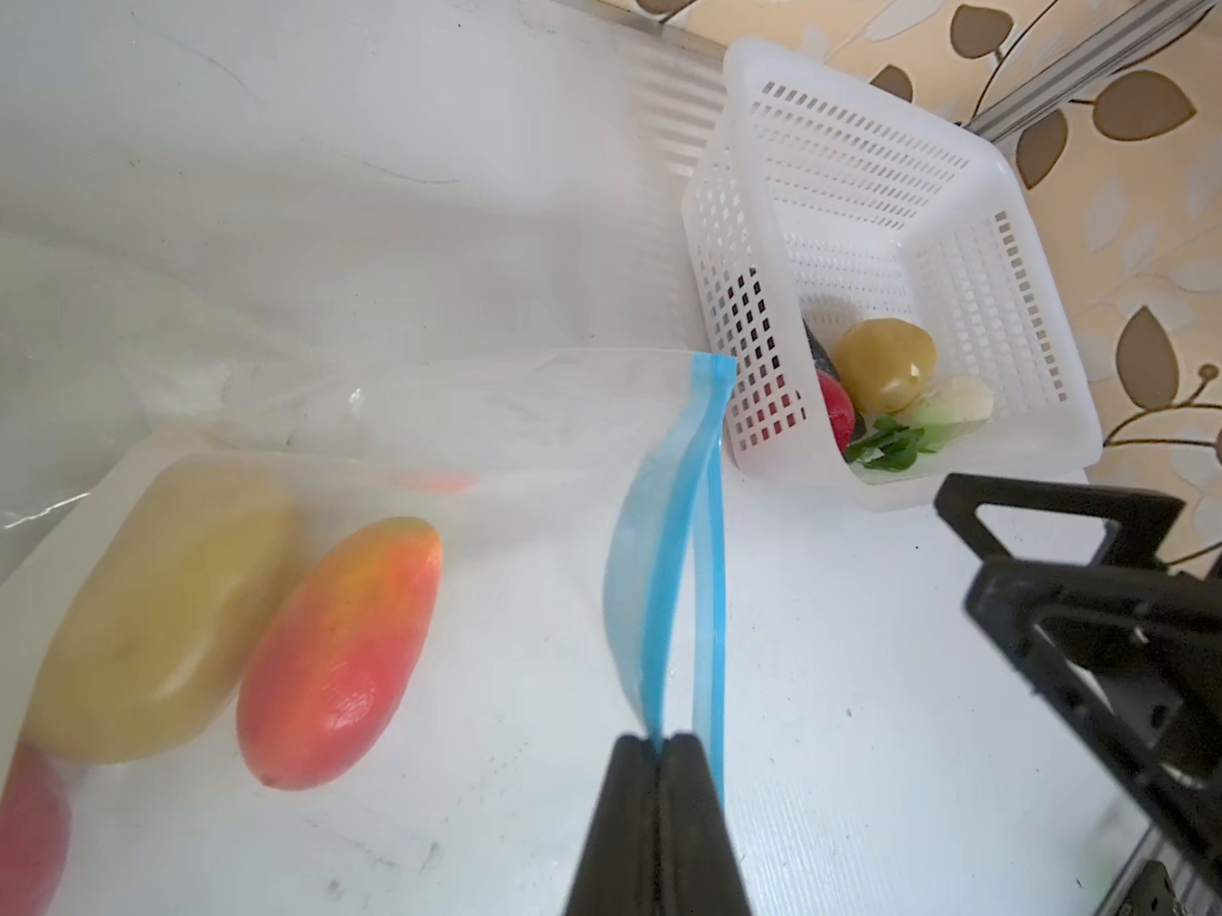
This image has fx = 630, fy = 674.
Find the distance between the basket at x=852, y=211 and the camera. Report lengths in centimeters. 53.6 cm, roughly.
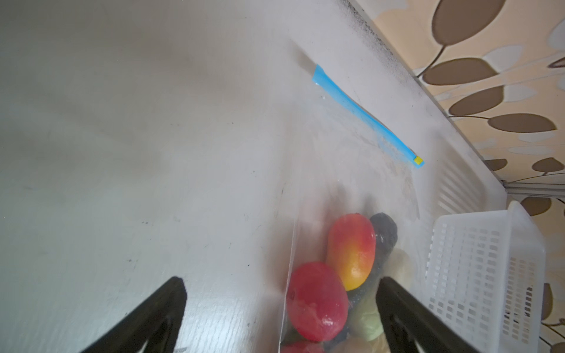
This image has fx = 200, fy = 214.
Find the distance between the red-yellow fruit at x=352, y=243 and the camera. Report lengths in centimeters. 20.6 cm, roughly.
